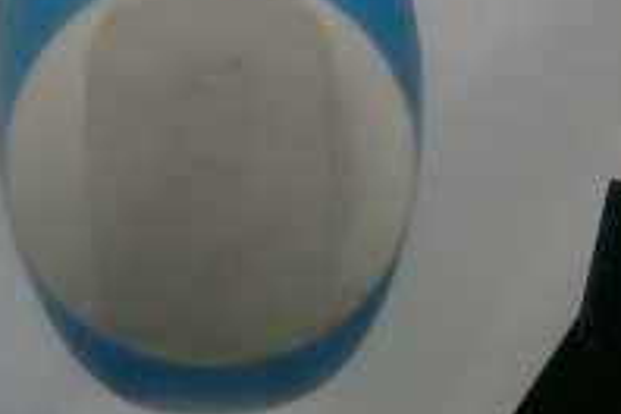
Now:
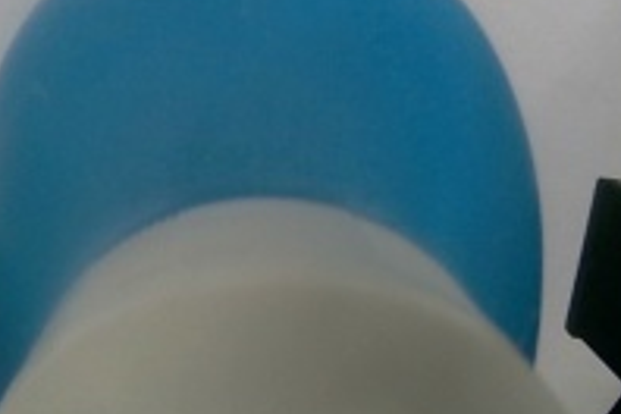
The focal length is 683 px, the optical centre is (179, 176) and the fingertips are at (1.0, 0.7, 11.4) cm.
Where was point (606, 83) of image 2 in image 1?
[543, 45]
